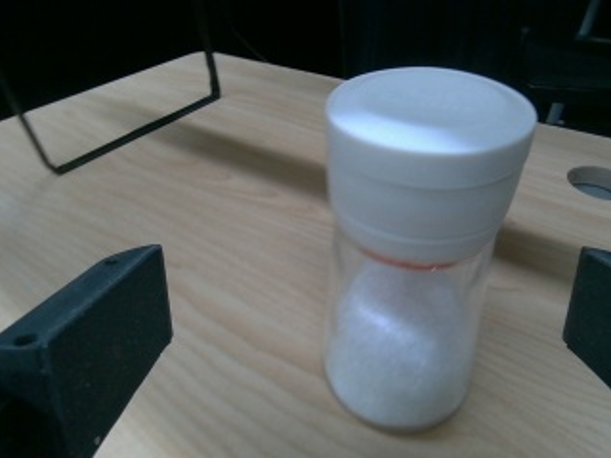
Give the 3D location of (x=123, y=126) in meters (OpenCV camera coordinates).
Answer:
(-0.152, -0.085, 0.354)

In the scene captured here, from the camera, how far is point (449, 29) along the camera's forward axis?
1894 millimetres

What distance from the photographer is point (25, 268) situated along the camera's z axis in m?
0.221

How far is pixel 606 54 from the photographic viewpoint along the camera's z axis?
106.0cm

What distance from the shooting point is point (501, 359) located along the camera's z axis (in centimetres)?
16.6

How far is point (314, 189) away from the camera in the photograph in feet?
0.883

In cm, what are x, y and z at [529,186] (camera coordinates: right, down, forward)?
(14.6, -2.8, 26.1)

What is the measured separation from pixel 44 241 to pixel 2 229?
3.1cm

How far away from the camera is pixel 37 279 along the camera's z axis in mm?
214

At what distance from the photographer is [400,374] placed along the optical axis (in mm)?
124

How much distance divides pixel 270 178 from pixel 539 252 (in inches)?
6.70

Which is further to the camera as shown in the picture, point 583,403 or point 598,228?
point 598,228

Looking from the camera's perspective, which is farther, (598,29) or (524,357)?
(598,29)

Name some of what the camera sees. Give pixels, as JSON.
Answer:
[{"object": "shaker", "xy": [421, 258]}]

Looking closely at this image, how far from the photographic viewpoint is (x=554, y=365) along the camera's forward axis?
0.534 feet

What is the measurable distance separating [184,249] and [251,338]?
74mm

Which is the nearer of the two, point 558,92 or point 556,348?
point 556,348

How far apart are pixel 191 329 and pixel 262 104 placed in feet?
0.835
